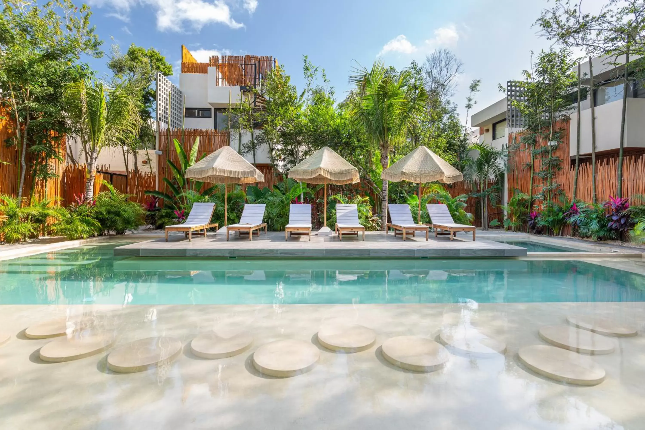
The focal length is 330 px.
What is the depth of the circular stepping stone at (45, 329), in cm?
305.3
